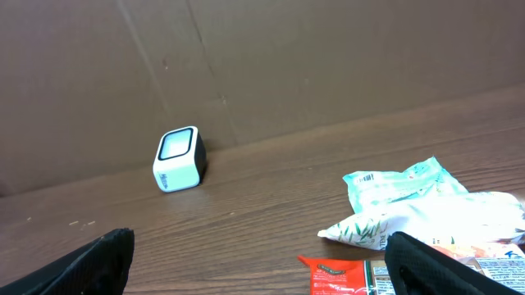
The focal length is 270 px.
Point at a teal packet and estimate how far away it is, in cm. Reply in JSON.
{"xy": [378, 188], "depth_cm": 33.9}
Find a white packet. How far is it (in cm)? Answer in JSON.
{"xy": [478, 217], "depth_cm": 25.9}
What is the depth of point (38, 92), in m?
0.673
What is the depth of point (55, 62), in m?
0.632
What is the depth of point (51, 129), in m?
0.719
